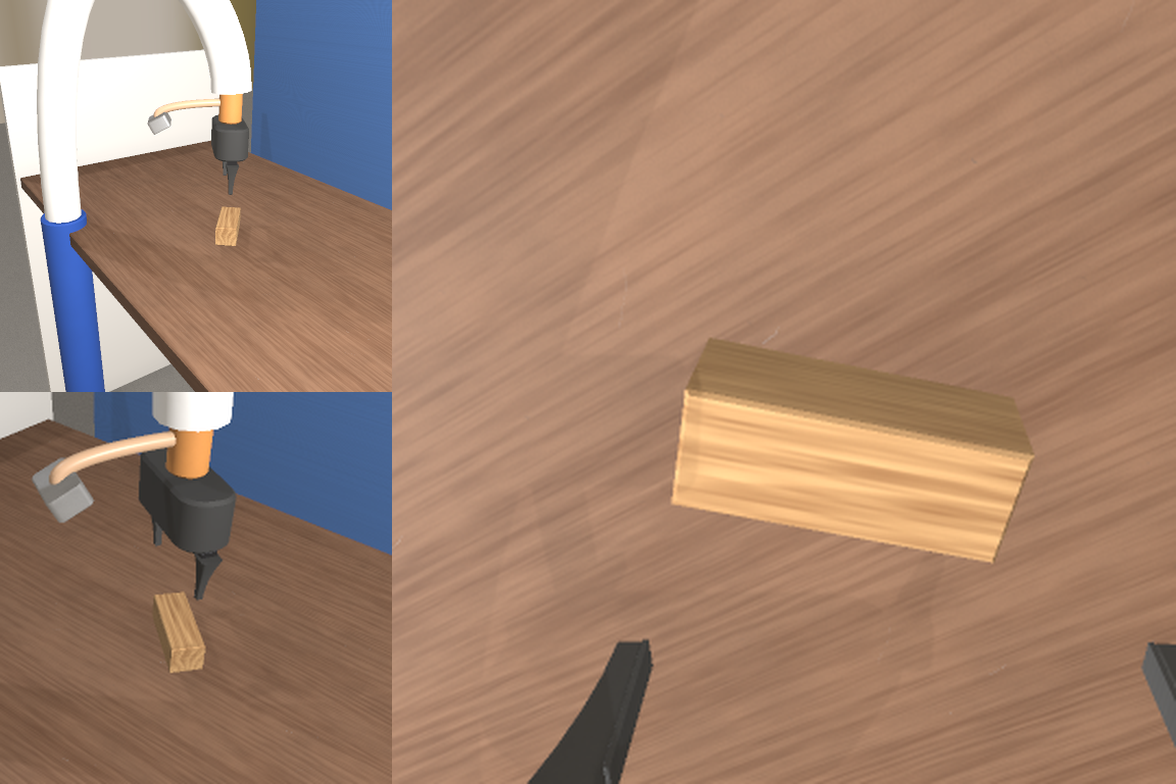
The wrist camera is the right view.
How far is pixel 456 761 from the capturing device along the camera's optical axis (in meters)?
0.34

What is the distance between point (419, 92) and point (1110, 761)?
33.8cm

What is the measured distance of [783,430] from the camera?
0.20 m

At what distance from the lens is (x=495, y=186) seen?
21.8 cm

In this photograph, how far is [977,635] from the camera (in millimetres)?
277

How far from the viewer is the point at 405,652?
1.006ft

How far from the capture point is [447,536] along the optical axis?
27.8 centimetres

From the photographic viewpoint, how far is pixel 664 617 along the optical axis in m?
0.29

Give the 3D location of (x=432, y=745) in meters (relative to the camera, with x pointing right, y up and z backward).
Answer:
(-0.147, -0.149, -0.332)

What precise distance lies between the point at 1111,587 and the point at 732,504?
0.14 metres

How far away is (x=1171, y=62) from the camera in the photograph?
7.27 inches

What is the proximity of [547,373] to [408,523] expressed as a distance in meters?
0.08

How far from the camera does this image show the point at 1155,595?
0.857 feet

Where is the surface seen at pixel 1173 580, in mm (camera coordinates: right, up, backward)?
(137, -66, -257)

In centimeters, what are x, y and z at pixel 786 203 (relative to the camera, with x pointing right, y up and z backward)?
(0.1, 5.2, -21.1)
